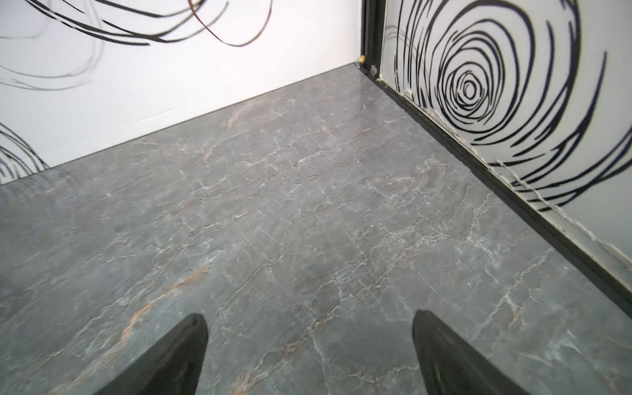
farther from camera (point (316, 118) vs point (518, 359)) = point (316, 118)
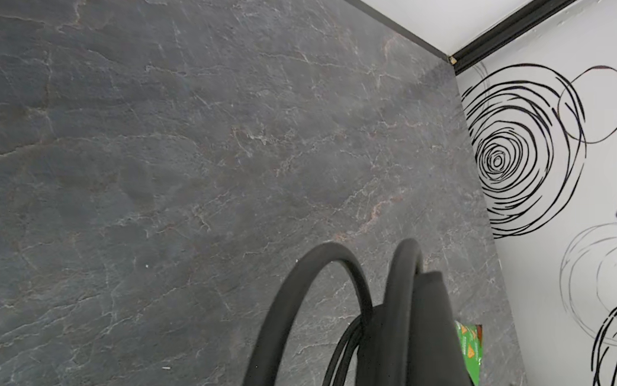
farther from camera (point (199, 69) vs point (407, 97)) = point (407, 97)
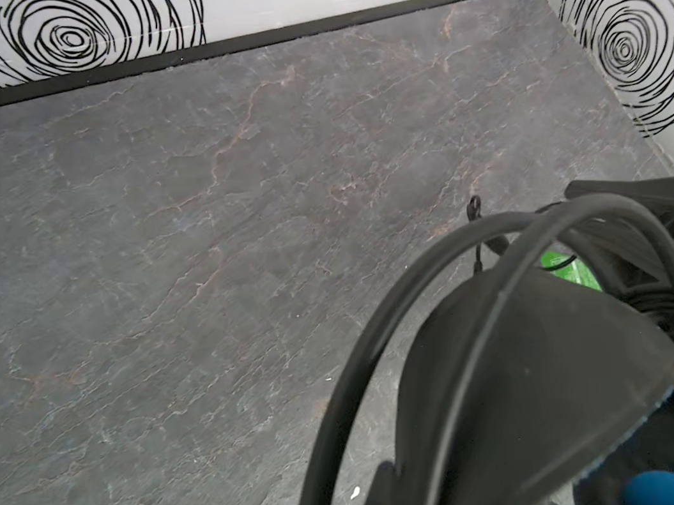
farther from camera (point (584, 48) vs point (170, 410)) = point (584, 48)
